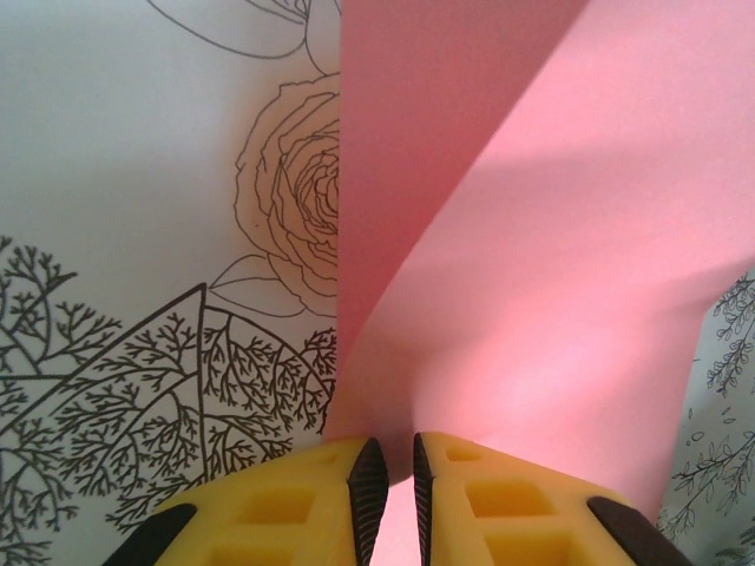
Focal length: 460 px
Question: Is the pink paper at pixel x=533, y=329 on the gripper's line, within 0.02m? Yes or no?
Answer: no

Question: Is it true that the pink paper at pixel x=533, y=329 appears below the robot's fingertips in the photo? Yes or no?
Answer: no

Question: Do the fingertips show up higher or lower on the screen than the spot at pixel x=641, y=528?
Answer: higher

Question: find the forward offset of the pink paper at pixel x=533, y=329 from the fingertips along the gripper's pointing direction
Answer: approx. 0.016m

